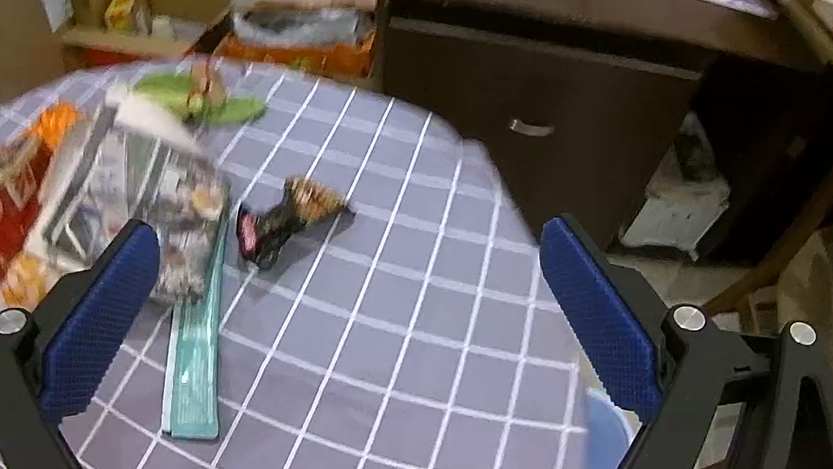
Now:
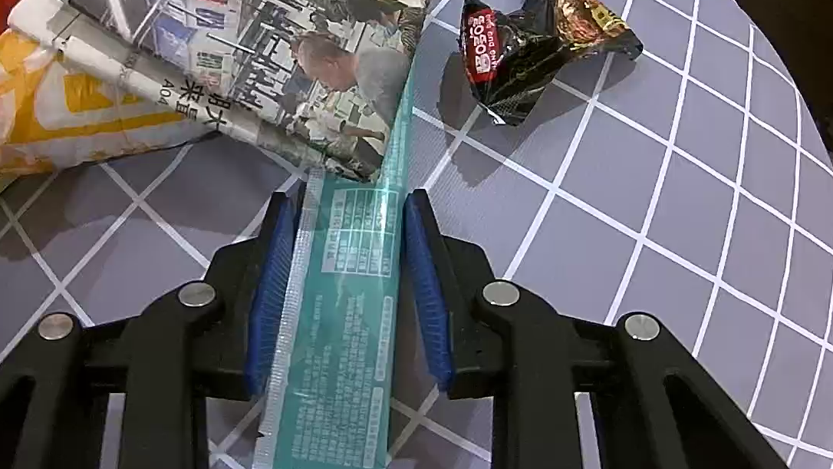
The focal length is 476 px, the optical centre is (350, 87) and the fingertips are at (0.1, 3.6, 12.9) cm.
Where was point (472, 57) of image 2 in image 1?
[242, 240]
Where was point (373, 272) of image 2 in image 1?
[206, 345]
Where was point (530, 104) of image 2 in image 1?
[275, 259]
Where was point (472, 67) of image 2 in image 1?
[243, 246]
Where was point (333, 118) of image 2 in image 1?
[176, 280]
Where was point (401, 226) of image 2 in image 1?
[217, 326]
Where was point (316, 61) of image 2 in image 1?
[166, 256]
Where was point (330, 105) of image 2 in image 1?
[175, 274]
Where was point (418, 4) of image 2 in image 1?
[215, 216]
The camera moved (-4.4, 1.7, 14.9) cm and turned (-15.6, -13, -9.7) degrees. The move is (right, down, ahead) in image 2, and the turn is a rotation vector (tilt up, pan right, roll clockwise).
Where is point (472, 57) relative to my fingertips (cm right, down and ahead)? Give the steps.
In image 1: (242, 240)
Lens distortion: too large to triangulate
Depth ~ 13.4 cm
Right of the camera = (x - centre x) * depth / focal length = (472 - 350) * 13.4 / 476 = 3.4 cm
Down from the camera = (y - centre y) * depth / focal length = (57 - 87) * 13.4 / 476 = -0.8 cm
From the fingertips = (right, down, depth) - fingertips = (3.4, -0.8, 13.4) - (0.1, 3.6, 12.9) = (3.3, -4.4, 0.5) cm
Between the fingers? no
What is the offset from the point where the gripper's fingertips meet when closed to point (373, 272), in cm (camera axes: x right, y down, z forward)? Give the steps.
In image 1: (206, 345)
Lens distortion: too large to triangulate
Depth ~ 11.0 cm
Right of the camera ~ 0.6 cm
Down from the camera ~ 4.5 cm
From the fingertips = (right, down, depth) - fingertips = (0.6, 4.5, 11.0) - (0.1, 3.6, 12.9) = (0.5, 0.9, -1.9) cm
Between the fingers? yes
